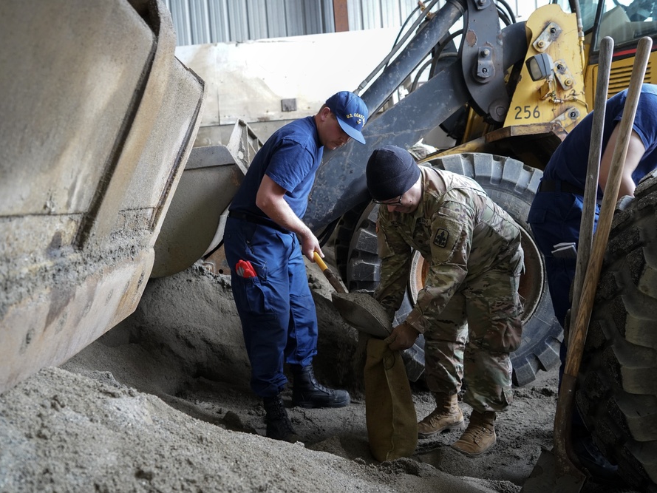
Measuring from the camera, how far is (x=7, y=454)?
48.9 inches

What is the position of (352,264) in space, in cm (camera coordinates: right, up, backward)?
(15, -11, -381)

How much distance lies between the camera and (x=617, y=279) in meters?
1.94

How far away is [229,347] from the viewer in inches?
156

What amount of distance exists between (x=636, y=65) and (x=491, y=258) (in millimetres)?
1186

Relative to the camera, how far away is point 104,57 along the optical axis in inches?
52.4

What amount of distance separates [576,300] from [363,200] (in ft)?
6.76

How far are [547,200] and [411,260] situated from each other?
775mm

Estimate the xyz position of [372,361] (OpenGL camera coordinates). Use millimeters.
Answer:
(205, -542, -2883)

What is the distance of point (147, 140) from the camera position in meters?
1.76

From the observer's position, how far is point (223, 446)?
1.76m

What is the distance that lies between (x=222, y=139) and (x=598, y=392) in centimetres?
818

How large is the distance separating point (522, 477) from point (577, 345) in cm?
95

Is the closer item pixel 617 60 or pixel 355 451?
pixel 355 451

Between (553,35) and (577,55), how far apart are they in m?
0.22

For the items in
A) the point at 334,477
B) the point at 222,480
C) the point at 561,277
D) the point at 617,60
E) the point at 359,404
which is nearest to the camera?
the point at 222,480

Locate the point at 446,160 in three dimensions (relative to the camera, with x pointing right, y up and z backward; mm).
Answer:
(741, 542, -3851)

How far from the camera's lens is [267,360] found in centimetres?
322

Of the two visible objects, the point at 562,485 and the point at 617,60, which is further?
the point at 617,60

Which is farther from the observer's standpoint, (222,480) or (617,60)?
(617,60)

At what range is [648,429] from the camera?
1851 mm

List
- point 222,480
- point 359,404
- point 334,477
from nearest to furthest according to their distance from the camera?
point 222,480 → point 334,477 → point 359,404

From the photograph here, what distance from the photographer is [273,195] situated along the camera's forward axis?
310 centimetres
